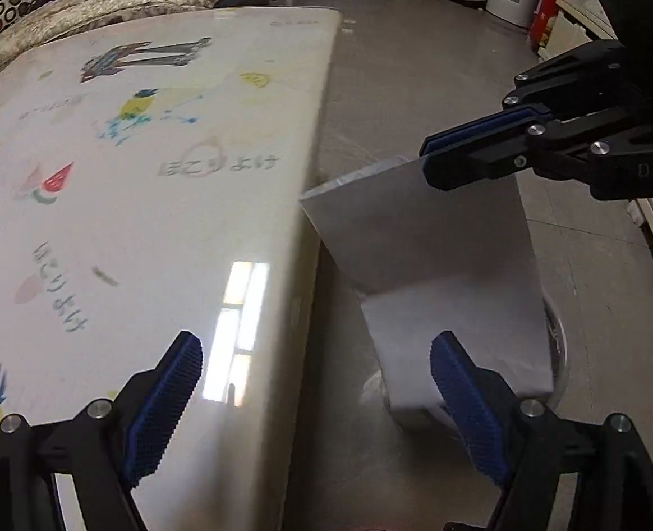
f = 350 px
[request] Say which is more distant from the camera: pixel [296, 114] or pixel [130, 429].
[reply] pixel [296, 114]
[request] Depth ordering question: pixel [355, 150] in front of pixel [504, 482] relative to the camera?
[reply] no
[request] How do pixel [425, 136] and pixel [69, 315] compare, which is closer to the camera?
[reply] pixel [69, 315]
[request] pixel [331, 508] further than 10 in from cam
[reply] yes
